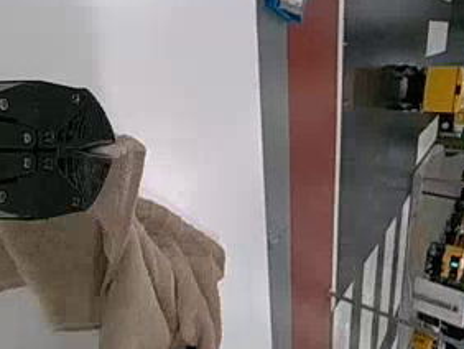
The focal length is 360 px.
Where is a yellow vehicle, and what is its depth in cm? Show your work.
Location: (446, 89)
Endpoints: (445, 66), (445, 112)
Size in the image = 112 - 66 = 46 px
Physical size ≈ 52.5 cm
Distance = focal length · physical size / size in the image = 360 · 52.5 / 46 = 410.9 cm
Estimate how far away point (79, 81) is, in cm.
36.2
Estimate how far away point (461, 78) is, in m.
4.040
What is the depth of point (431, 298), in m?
6.637
